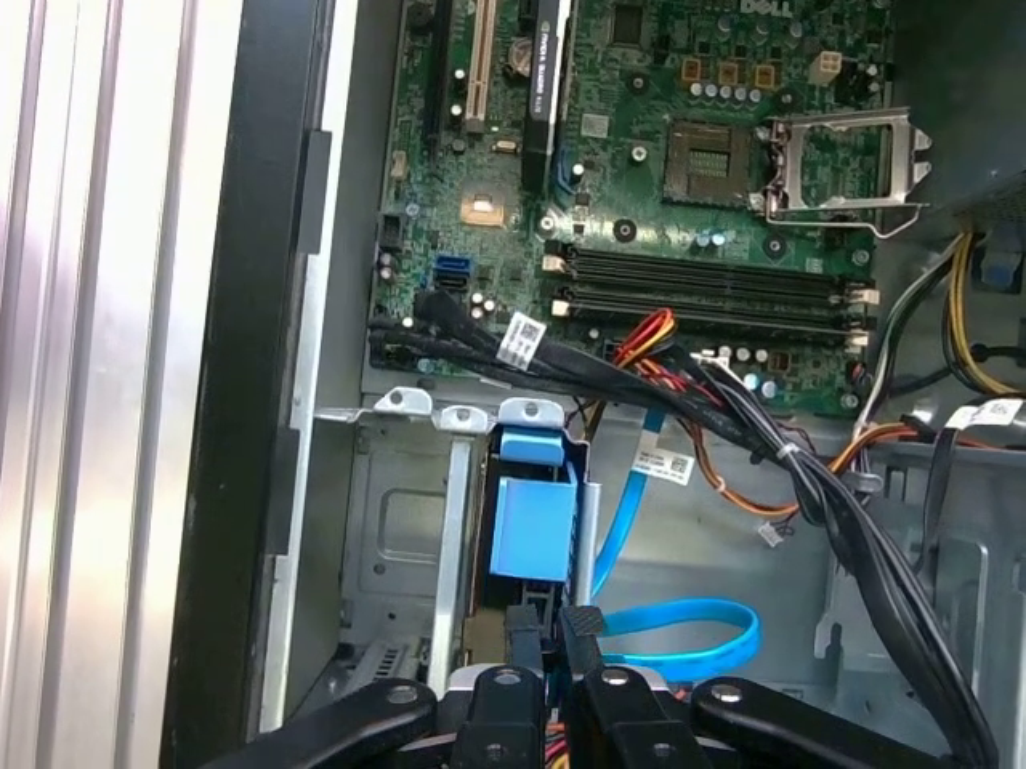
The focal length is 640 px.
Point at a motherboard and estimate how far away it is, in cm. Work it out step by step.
Pixel: (593, 175)
Edges: (388, 155), (877, 211)
Size in the image = √((877 - 388)² + (211 - 155)²) = 492 px
True size ≈ 23.9 cm
Depth = focal length · true size / size in the image = 640 · 23.9 / 492 = 31.1 cm
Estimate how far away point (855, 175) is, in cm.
31.6
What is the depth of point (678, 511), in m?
0.33
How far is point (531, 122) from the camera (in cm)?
24.7
